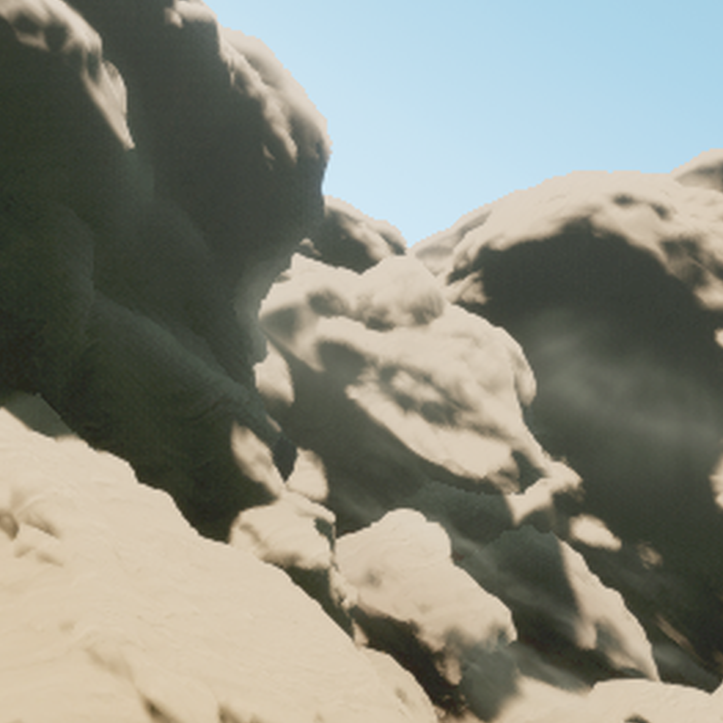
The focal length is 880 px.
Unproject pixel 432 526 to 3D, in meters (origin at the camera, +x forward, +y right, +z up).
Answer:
(78.78, 6.36, -15.24)

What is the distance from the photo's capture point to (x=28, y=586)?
25.4 m

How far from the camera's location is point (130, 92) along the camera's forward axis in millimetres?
58039

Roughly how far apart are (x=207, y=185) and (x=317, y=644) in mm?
40176

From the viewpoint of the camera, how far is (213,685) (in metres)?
25.3

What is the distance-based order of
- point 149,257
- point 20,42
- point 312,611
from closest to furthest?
point 312,611 < point 20,42 < point 149,257

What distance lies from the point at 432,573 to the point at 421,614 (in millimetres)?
5824

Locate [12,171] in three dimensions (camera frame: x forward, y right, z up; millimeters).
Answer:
(47122, -17941, 9153)

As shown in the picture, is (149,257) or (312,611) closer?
(312,611)

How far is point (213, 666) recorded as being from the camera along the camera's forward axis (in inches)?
1028

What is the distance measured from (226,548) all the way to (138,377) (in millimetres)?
14701

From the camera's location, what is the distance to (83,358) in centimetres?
4911

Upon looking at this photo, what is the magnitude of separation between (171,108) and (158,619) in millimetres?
45459

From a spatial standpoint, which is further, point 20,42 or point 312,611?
point 20,42

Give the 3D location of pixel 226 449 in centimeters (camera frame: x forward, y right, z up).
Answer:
(5347, -831, -562)

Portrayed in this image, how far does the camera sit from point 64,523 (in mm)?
28198

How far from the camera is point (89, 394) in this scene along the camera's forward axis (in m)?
48.1

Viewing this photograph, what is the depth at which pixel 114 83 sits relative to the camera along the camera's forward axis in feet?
177

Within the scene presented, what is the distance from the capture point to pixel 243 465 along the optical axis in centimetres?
5309

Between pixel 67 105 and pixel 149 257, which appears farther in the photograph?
pixel 149 257

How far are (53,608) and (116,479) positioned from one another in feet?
48.0

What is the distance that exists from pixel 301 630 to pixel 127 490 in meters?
9.63

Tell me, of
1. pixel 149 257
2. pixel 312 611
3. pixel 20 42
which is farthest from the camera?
pixel 149 257
